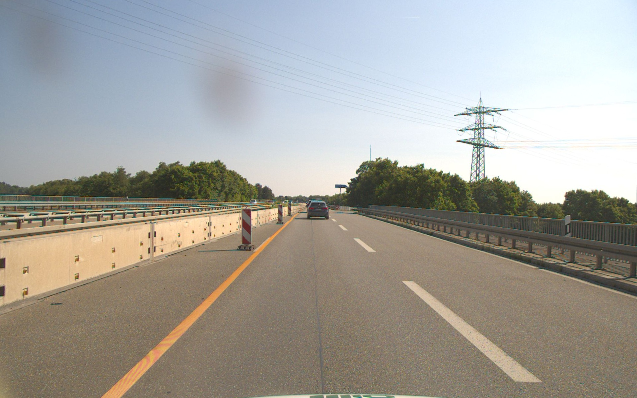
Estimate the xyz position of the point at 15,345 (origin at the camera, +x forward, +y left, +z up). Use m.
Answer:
(5.44, 3.13, -1.45)

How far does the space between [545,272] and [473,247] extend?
21.1ft

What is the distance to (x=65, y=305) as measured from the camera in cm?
747

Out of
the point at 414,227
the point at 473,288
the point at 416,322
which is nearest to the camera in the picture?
the point at 416,322

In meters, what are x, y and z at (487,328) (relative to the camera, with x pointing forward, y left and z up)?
(6.64, -2.03, -1.57)

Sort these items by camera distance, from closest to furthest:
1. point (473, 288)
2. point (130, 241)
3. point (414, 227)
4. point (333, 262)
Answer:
point (473, 288)
point (130, 241)
point (333, 262)
point (414, 227)

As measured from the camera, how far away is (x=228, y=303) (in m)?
7.76

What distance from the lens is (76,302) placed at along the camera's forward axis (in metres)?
7.69

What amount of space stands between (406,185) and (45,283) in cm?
5667

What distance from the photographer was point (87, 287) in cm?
890

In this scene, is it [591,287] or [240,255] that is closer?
[591,287]

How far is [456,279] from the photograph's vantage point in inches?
430

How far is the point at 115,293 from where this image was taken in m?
8.48

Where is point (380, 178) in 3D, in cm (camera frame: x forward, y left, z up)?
(7847, -831, 237)

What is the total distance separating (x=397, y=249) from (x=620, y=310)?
965cm

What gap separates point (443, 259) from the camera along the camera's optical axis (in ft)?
47.6

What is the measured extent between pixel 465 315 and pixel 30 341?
5310mm

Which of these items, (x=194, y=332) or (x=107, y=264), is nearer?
(x=194, y=332)

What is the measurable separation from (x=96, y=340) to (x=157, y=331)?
0.66m

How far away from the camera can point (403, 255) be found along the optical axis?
1549 centimetres

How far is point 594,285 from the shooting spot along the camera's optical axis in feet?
34.0

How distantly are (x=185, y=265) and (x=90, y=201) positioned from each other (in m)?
45.7

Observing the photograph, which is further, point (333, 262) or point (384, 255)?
point (384, 255)
